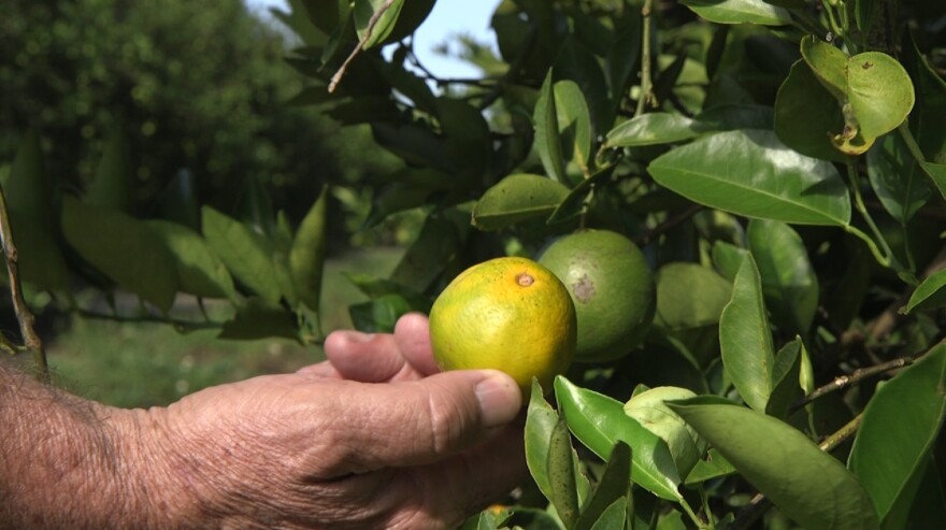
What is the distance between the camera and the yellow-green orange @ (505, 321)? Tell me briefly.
Maybe 73.4 centimetres.
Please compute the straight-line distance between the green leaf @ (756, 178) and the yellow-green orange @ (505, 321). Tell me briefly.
Roughly 13.2 centimetres in a straight line.
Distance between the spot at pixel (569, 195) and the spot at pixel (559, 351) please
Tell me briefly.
They're about 7.5 centimetres apart.
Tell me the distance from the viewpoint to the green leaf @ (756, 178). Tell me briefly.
The camera is 71.1 centimetres from the green leaf @ (756, 178).
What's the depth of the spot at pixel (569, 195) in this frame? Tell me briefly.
That's 74.9 centimetres.
